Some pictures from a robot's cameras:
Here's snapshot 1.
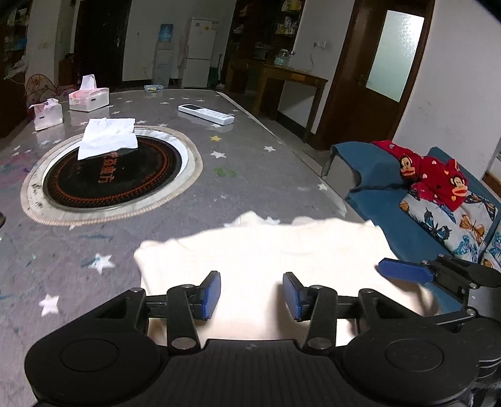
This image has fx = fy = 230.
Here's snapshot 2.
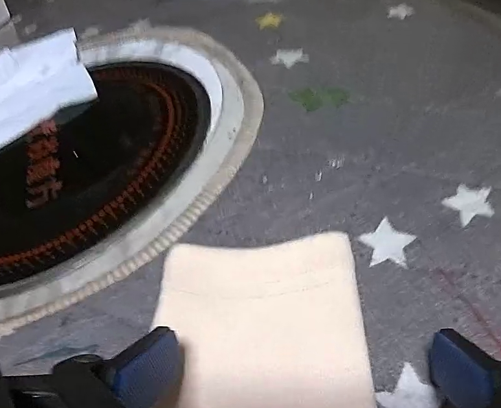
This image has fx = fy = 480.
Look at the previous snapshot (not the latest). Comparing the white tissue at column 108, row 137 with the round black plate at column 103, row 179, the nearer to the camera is the round black plate.
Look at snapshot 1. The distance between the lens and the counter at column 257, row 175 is 34.8 centimetres.
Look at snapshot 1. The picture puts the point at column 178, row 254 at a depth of 17.9 centimetres.
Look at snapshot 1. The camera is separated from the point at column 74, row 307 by 14.0 centimetres.
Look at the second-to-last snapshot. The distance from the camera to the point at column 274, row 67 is 168.1 centimetres.
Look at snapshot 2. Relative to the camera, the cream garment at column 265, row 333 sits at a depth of 16.7 centimetres.
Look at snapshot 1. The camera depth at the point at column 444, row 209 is 93.4 centimetres.
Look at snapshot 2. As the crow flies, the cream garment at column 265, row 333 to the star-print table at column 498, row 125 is 17.3 centimetres.
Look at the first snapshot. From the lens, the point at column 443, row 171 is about 96.0 centimetres away.
